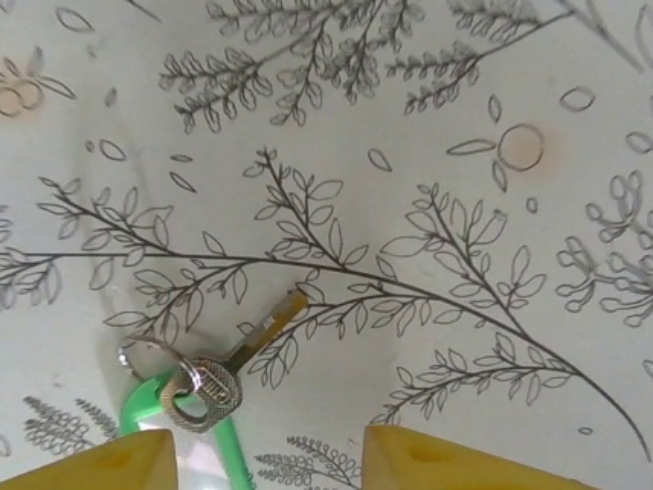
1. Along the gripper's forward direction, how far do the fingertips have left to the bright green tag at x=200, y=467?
2.3 centimeters
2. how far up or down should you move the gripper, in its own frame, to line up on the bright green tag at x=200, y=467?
2.7 centimeters down
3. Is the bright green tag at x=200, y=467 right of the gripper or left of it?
Left
